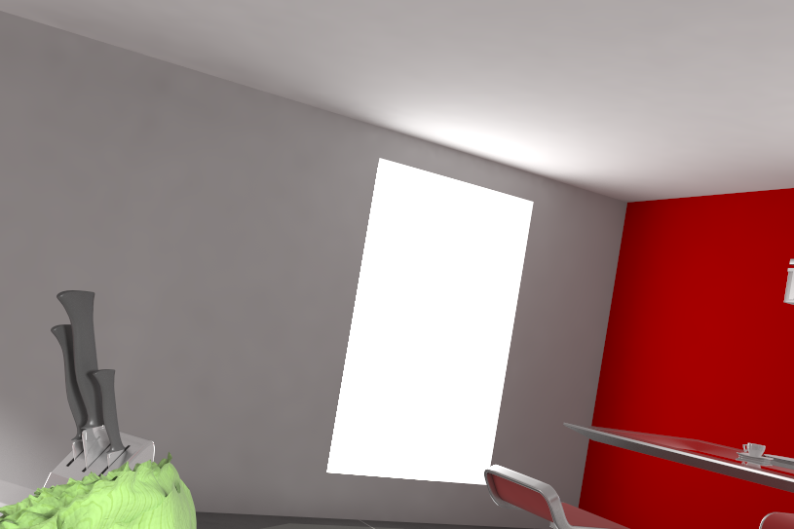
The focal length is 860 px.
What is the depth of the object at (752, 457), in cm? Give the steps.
Endpoints: (737, 456), (772, 460)
Actual span ≈ 13.3 cm
Apparent span = √((772 - 737)² + (460 - 456)²) = 35 px
Depth = focal length × actual span / apparent span = 860 × 13.3 / 35 = 326.8 cm
